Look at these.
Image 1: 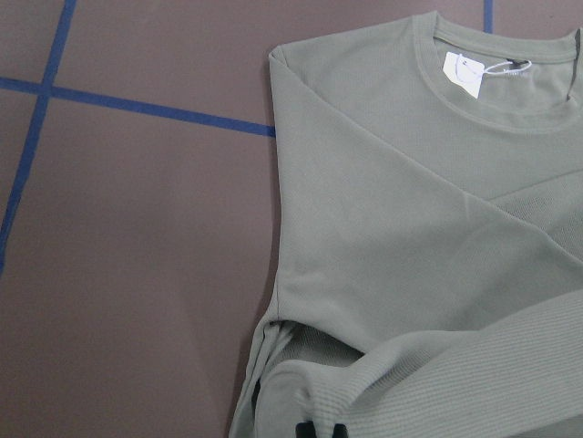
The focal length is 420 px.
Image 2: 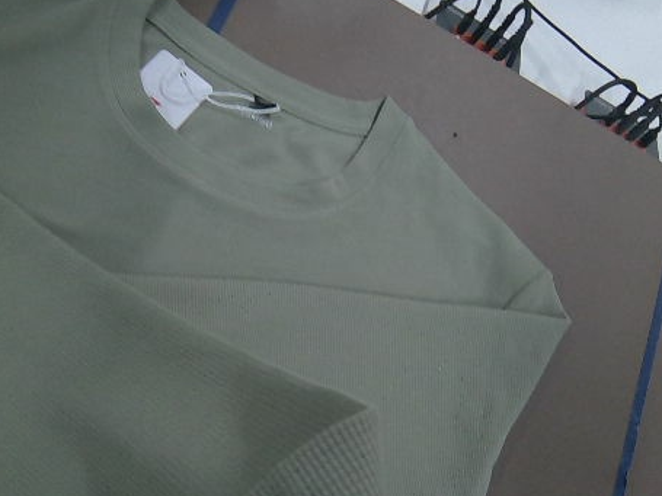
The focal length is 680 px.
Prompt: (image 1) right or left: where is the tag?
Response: right

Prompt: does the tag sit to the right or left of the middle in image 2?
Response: left

